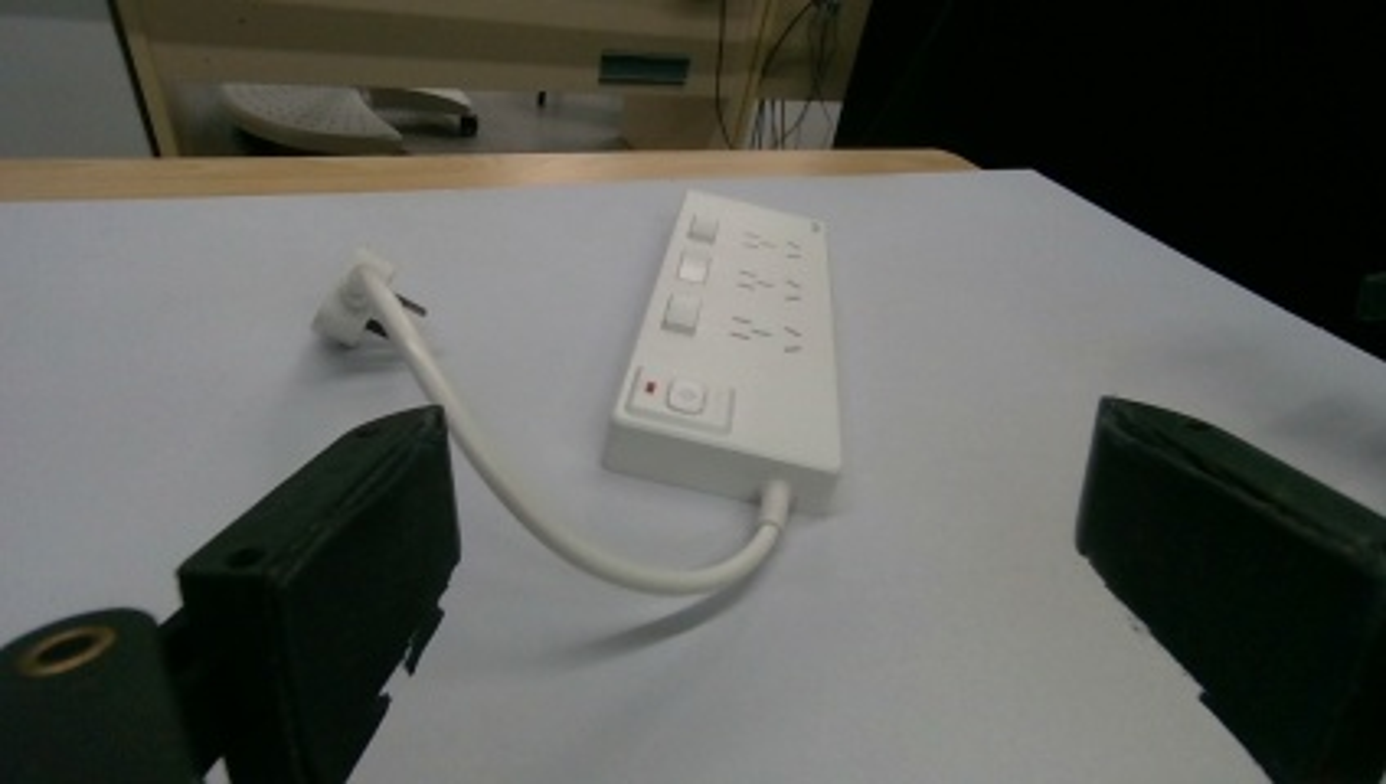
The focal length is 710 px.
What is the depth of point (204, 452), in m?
0.231
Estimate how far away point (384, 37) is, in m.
1.295
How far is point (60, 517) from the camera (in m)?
0.203
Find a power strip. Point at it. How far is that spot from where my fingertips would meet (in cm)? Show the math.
Where the fingertips would meet: pixel (758, 433), depth ≈ 11.2 cm
Power strip: pixel (724, 416), depth ≈ 26.0 cm
Ahead = object depth - fingertip depth = 26.0 - 11.2 = 14.8 cm
Right of the fingertips ≈ 0.2 cm
Down from the fingertips ≈ 0.3 cm
Distance = √(ahead² + right² + down²) = √(14.8² + 0.2² + 0.3²) = 14.8 cm
